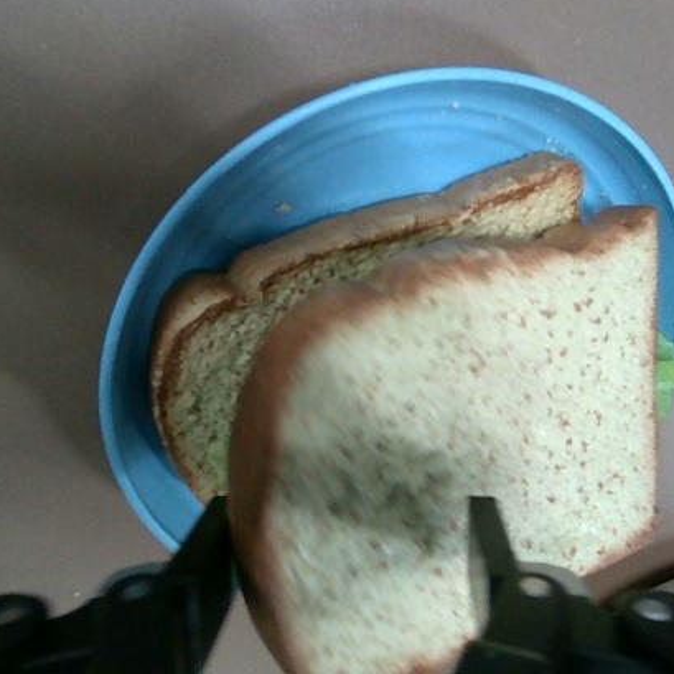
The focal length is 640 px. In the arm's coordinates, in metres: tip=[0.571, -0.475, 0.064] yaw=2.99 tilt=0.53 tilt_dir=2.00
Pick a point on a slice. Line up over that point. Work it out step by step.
Slice: at (485, 368)
Where the gripper would land: (354, 526)
Error right in the picture ≈ 0.038 m
Error up in the picture ≈ 0.037 m
Picture right, in the arm's axes = (cos(yaw), sin(yaw)) = (cos(2.99), sin(2.99)) = (-0.989, 0.151)
Picture up, in the arm's axes = (-sin(yaw), cos(yaw)) = (-0.151, -0.989)
Move = error right × picture right + error up × picture up = 0.038 × (-0.989, 0.151) + 0.037 × (-0.151, -0.989) = (-0.043, -0.031) m
New position = tip + move = (0.571, -0.475) + (-0.043, -0.031) = (0.528, -0.506) m
Length of the move = √((-0.043)² + (-0.031)²) = 0.053 m
Lined up already (within 0.02 m)? 0.053 ≥ 0.02, so no
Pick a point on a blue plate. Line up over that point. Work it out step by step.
Blue plate: at (406, 134)
Where the gripper would land: (354, 526)
Error right in the picture ≈ 0.036 m
Error up in the picture ≈ 0.081 m
Picture right, in the arm's axes = (cos(yaw), sin(yaw)) = (cos(2.99), sin(2.99)) = (-0.989, 0.151)
Picture up, in the arm's axes = (-sin(yaw), cos(yaw)) = (-0.151, -0.989)
Move = error right × picture right + error up × picture up = 0.036 × (-0.989, 0.151) + 0.081 × (-0.151, -0.989) = (-0.048, -0.075) m
New position = tip + move = (0.571, -0.475) + (-0.048, -0.075) = (0.523, -0.550) m
Length of the move = √((-0.048)² + (-0.075)²) = 0.089 m
Lined up already (within 0.02 m)? 0.089 ≥ 0.02, so no
